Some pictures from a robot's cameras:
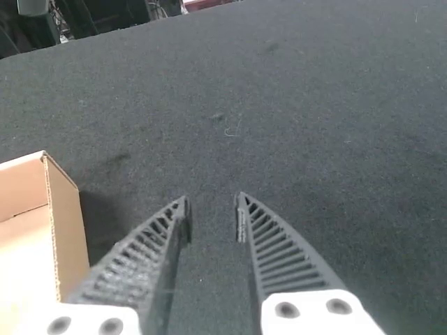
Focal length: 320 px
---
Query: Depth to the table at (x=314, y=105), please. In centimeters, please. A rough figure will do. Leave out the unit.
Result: 27
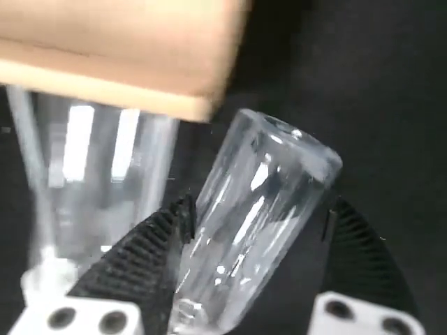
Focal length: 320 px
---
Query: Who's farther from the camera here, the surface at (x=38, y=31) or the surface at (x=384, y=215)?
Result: surface at (x=384, y=215)
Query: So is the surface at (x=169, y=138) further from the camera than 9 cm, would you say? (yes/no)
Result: Yes
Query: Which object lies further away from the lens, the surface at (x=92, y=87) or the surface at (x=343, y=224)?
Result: surface at (x=343, y=224)
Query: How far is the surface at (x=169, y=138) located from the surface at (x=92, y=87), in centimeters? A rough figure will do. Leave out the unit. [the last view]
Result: 6
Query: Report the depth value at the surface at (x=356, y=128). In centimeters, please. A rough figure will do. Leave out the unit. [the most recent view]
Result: 14
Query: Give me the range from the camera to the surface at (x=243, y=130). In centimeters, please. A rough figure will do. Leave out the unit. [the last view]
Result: 14
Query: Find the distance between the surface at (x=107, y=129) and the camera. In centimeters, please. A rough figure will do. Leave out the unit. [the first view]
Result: 28
